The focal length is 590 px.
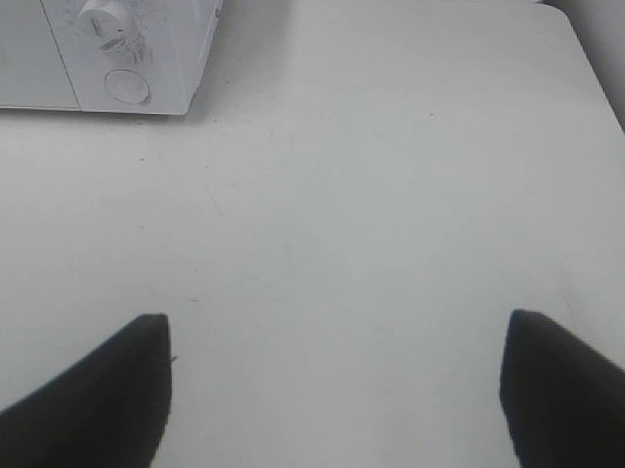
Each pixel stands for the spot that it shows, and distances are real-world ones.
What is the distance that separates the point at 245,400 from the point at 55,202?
0.23 meters

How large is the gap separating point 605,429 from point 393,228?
14.35 inches

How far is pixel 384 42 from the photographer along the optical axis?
0.61 meters

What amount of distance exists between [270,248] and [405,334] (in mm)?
117

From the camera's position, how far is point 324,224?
450 millimetres

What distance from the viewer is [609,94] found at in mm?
598

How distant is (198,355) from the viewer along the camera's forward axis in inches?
14.91

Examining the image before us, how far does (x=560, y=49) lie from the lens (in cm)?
60.4

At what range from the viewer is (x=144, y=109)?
51.6 centimetres

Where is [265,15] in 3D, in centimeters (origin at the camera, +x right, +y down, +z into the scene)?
(-5.3, -24.4, 64.9)

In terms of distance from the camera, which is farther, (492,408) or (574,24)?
(574,24)

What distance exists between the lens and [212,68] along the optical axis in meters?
0.58

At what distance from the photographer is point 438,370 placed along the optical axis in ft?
1.21

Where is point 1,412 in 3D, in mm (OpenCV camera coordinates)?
(-180, 103, 359)

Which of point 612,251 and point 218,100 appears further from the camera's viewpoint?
point 218,100

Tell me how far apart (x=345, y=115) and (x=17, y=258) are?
290mm

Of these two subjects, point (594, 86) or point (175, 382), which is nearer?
point (175, 382)

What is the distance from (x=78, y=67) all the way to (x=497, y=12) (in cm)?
45.1

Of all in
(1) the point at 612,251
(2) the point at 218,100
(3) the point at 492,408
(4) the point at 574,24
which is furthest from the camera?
(4) the point at 574,24

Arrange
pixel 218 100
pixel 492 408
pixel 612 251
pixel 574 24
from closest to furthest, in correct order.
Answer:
pixel 492 408 < pixel 612 251 < pixel 218 100 < pixel 574 24

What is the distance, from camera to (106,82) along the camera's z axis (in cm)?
49.5

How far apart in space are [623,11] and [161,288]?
1.697ft

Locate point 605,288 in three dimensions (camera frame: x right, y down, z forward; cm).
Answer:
(20.6, 3.8, 41.1)
